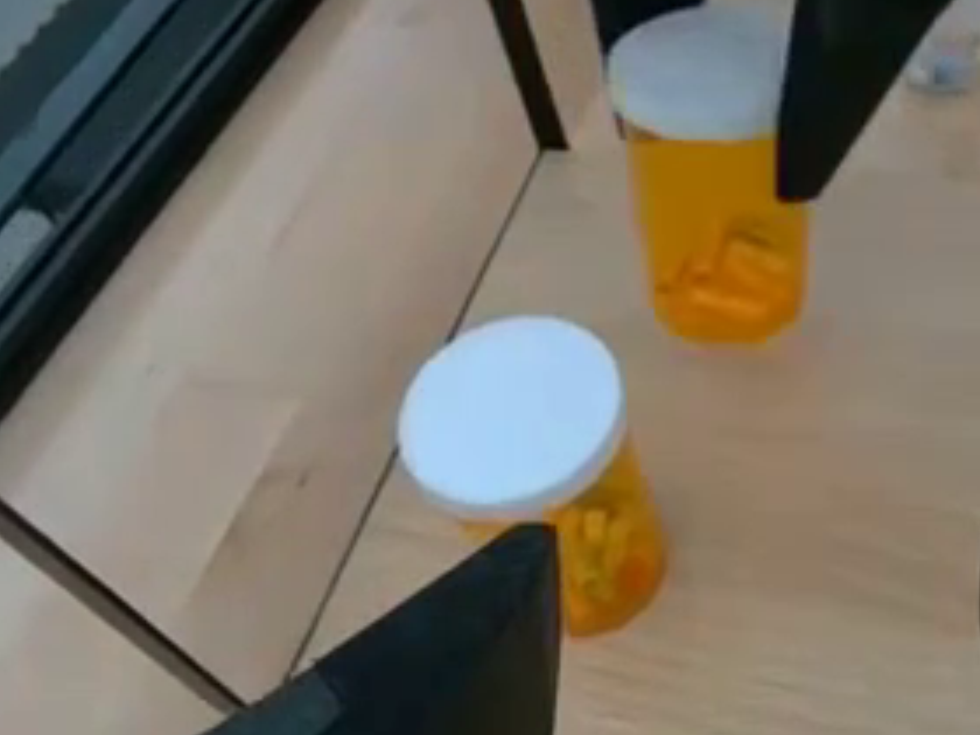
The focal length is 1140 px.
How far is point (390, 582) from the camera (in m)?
0.281
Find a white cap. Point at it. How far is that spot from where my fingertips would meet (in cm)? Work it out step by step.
Where the fingertips would meet: at (768, 586), depth ≈ 11.0 cm
White cap: at (509, 414), depth ≈ 22.1 cm
Forward = object depth - fingertip depth = 22.1 - 11.0 = 11.1 cm
Right of the fingertips ≈ -4.0 cm
Down from the fingertips ≈ -1.4 cm
Total distance = sqrt(forward^2 + right^2 + down^2) = sqrt(11.1^2 + (-4.0)^2 + (-1.4)^2) = 11.9 cm
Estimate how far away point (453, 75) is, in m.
0.479
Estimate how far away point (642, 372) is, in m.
0.306
